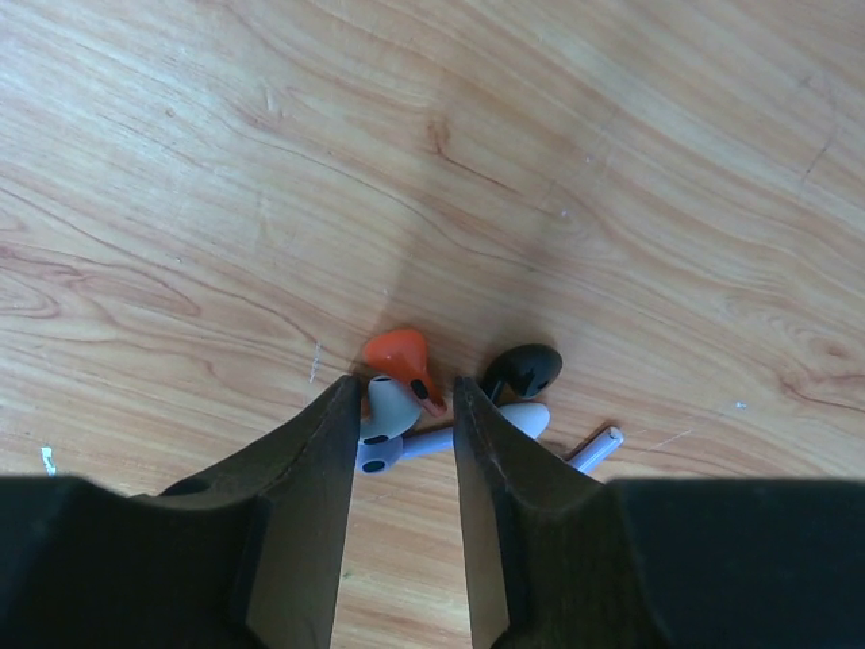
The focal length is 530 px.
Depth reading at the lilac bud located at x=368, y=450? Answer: 15.5 cm
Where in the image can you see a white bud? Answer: x=385, y=407
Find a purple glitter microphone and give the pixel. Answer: I can't see the purple glitter microphone here.
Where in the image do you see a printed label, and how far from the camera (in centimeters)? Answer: This image doesn't seem to have a printed label in it.
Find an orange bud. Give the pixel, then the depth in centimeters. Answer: x=402, y=357, 14.1 cm
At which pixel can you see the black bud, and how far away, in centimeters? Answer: x=526, y=369, 14.3 cm
